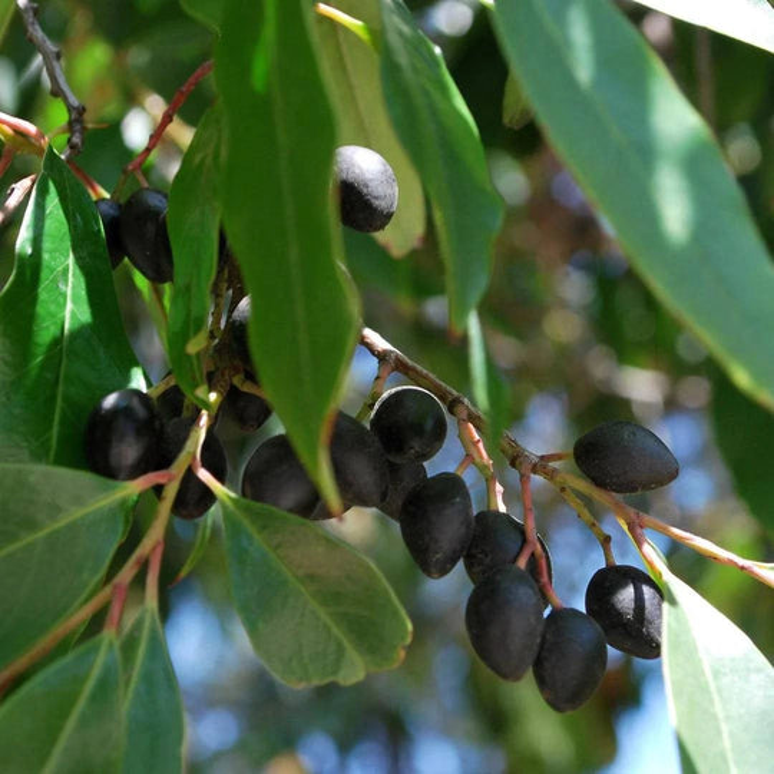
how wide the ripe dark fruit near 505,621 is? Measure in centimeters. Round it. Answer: Maybe 1 cm.
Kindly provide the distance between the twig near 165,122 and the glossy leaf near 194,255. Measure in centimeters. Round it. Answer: That's roughly 5 cm.
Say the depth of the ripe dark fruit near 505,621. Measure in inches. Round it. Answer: Maybe 10 in.
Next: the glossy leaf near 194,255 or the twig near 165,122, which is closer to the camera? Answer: The glossy leaf is closest.
